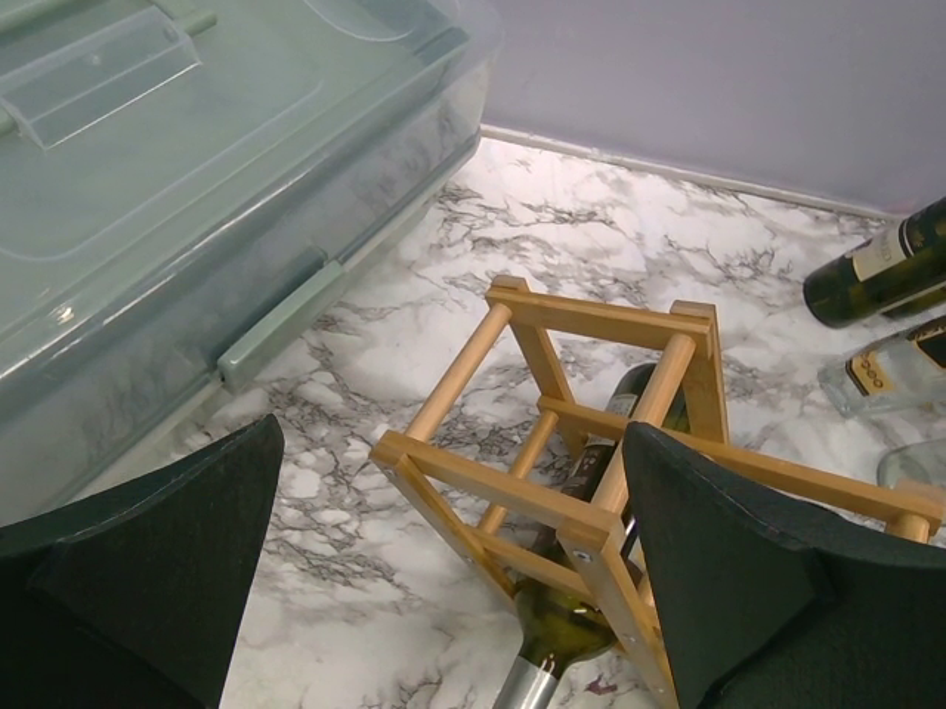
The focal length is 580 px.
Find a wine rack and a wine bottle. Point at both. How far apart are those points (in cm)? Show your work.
Wine rack: pixel (685, 333), depth ≈ 27.1 cm
Wine bottle: pixel (897, 372), depth ≈ 55.9 cm
Difference across the image ≈ 31.4 cm
Depth difference = 55.9 − 27.1 = 28.8 cm
Total distance = √(difference across the image² + depth difference²) = √(31.4² + 28.8²) = 42.6 cm
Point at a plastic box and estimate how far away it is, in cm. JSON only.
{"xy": [215, 158], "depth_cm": 24.7}
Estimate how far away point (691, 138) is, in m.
0.62
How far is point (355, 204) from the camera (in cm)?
31.9
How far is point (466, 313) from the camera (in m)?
0.51
